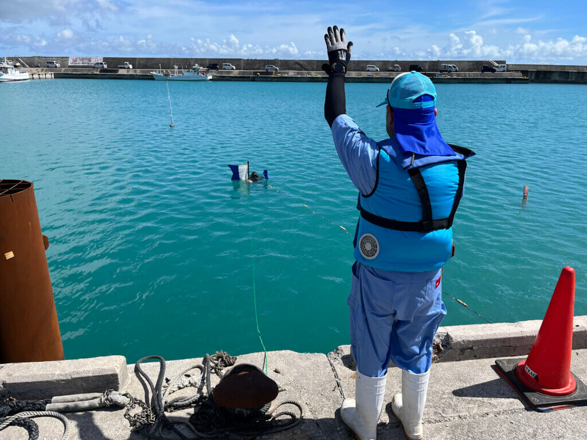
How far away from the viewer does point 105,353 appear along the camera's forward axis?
6.30m

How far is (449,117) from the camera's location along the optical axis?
3212 cm

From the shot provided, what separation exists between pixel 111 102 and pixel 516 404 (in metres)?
44.5

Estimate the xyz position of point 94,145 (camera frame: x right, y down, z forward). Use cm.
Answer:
(-983, -370, 2058)

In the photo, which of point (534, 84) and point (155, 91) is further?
point (534, 84)

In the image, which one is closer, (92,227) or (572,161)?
(92,227)

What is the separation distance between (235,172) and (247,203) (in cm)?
224

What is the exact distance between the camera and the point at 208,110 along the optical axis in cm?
3644

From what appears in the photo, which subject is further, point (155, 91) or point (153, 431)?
point (155, 91)

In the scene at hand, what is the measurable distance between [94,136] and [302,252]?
18.3m

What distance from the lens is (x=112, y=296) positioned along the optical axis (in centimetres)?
770

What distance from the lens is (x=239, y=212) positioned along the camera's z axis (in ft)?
40.2

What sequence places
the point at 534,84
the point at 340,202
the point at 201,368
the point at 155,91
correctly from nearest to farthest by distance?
the point at 201,368, the point at 340,202, the point at 155,91, the point at 534,84

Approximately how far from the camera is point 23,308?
3604mm

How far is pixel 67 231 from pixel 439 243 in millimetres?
10291

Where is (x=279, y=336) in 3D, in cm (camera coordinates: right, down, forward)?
(-23, 187, 670)

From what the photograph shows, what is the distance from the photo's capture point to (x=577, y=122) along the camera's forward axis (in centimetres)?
3125

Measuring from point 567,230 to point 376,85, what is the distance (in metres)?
67.2

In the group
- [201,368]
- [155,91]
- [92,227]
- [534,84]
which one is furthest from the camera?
[534,84]

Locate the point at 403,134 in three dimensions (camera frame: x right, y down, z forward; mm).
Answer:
(627, -490, 2375)

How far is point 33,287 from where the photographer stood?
11.9 ft

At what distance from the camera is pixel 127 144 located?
2089cm

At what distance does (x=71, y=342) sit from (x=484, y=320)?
6794 millimetres
